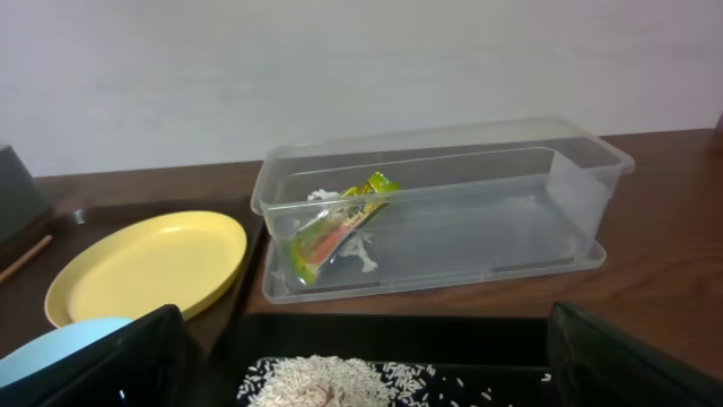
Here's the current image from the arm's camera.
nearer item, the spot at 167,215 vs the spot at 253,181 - The spot at 167,215
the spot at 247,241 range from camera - 40.4 cm
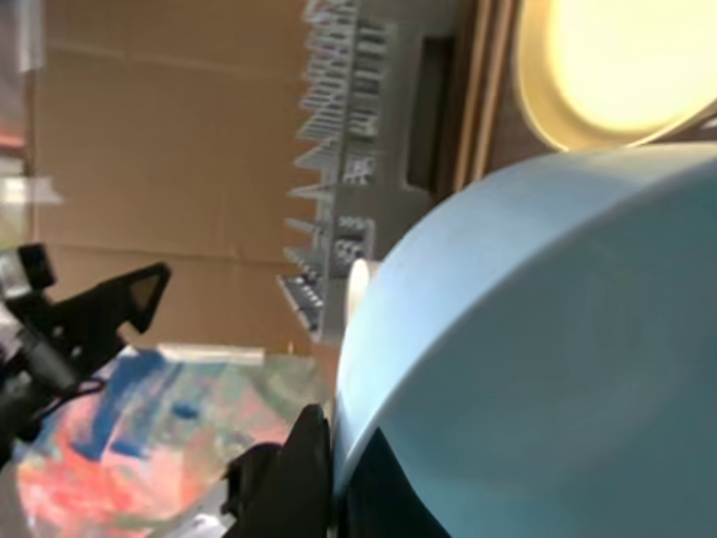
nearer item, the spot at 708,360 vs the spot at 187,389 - The spot at 708,360
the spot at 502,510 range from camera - 14.2 cm
